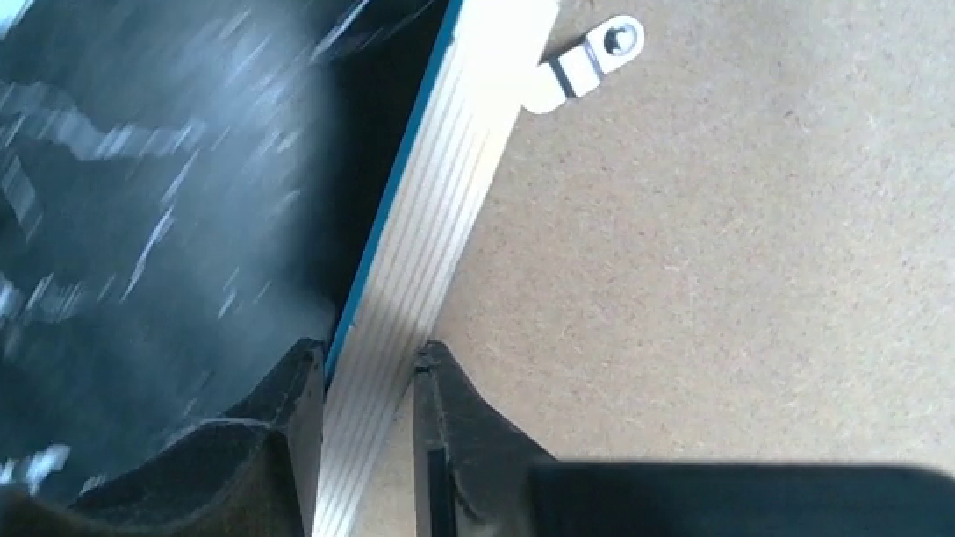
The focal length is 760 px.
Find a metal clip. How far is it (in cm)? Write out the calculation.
Pixel: (562, 81)
Opposite edges: (524, 106), (641, 25)
Apparent size = √((641 - 524)² + (106 - 25)²) = 142 px
Actual size ≈ 2.5 cm
Distance = focal length × actual size / apparent size = 760 × 2.5 / 142 = 13.4 cm
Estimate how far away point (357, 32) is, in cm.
14.3
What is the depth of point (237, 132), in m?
0.151
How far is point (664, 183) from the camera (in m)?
0.148
